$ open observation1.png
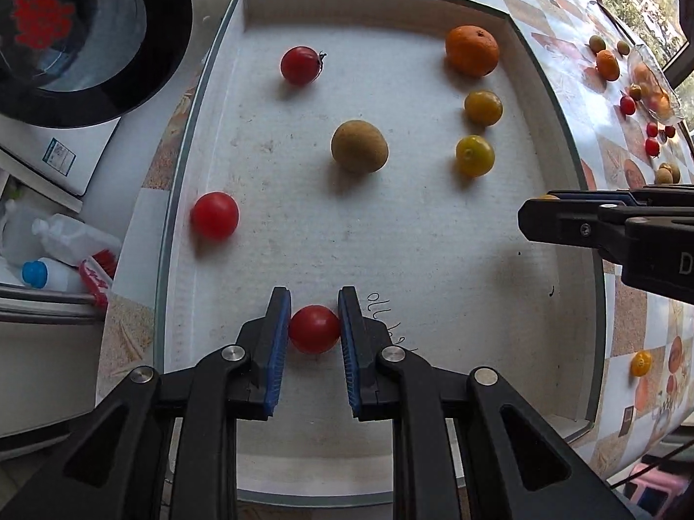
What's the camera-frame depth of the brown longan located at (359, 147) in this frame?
5.1 inches
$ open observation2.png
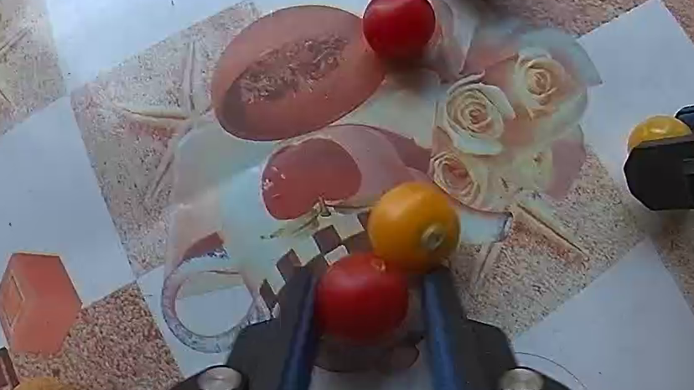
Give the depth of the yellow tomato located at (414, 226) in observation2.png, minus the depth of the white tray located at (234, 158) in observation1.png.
-1.5 inches
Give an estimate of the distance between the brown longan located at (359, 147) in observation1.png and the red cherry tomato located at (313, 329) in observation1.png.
3.1 inches
